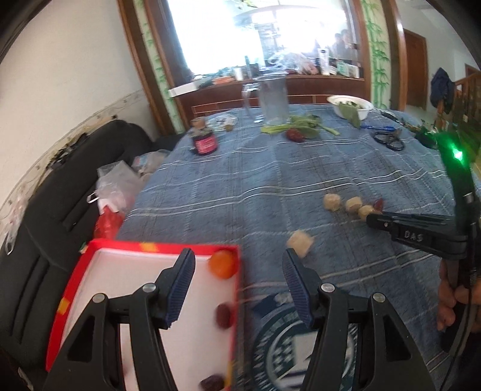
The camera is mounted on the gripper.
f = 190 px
Of the red-rimmed white tray and the round orange fruit, the more distant from the viewpoint is the red-rimmed white tray.
A grasp on the round orange fruit requires a jaw opening of about 2.8 cm.
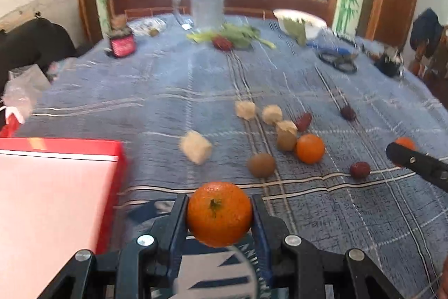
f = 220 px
Of the small orange fruit located at column 218, row 211 and the white bowl, the more distant from the viewpoint is the white bowl.
A grasp on the small orange fruit located at column 218, row 211 requires a jaw opening of about 3.2 cm.
